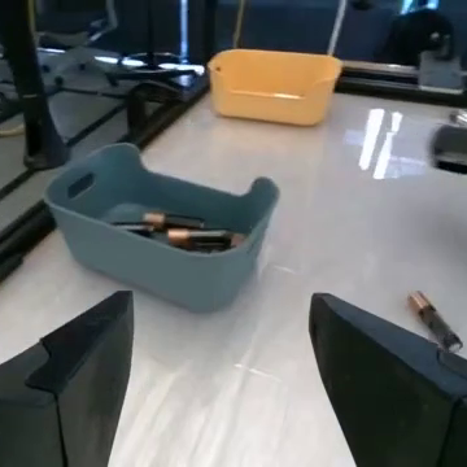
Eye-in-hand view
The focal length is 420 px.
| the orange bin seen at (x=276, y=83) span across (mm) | 142 |
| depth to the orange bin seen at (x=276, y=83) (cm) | 56.3 |
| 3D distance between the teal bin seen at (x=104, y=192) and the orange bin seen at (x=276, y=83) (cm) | 33.2 |
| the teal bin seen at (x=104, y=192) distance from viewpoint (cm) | 35.6 |
